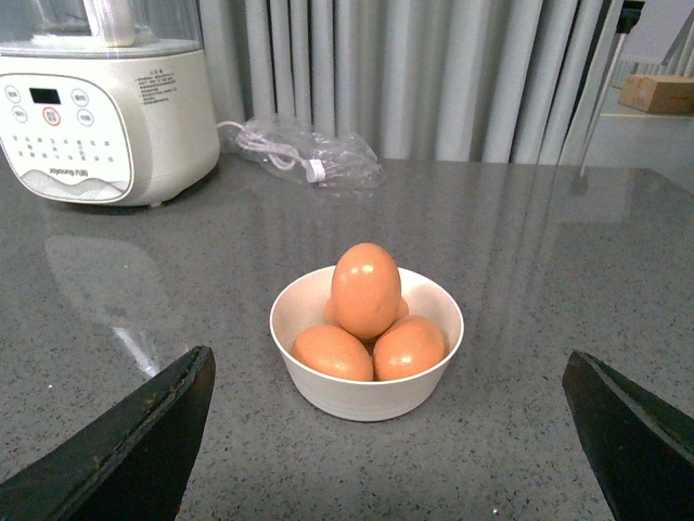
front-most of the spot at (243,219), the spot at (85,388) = The spot at (85,388).
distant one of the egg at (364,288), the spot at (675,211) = The spot at (675,211).
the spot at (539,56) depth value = 622 mm.
